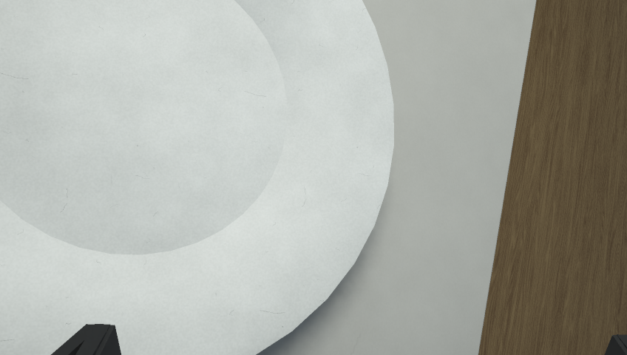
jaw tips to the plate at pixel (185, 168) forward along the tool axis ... 9.2 cm
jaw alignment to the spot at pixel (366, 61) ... right: 1.1 cm and up: 2.1 cm
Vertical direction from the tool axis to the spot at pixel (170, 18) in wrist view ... up
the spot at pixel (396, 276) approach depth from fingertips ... 9.8 cm
